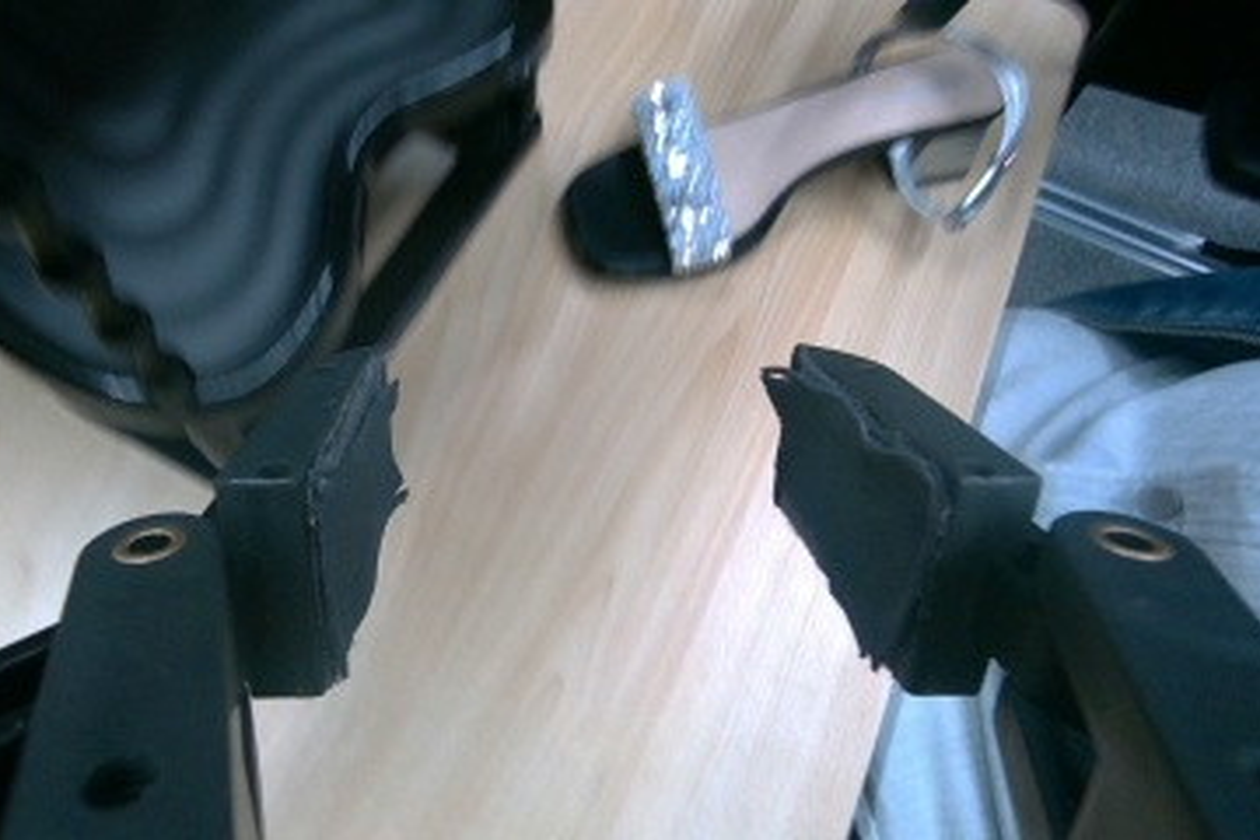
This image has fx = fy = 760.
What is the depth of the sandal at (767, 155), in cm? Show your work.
Real span: about 22.5 cm
Edges: (569, 189), (1024, 112)
Span in the image = sqrt((1024 - 569)^2 + (189 - 112)^2) = 461 px
Depth = focal length * real span / span in the image = 760 * 22.5 / 461 = 37.1 cm
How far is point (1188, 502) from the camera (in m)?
0.32
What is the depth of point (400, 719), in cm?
30.6
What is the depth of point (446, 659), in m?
0.32
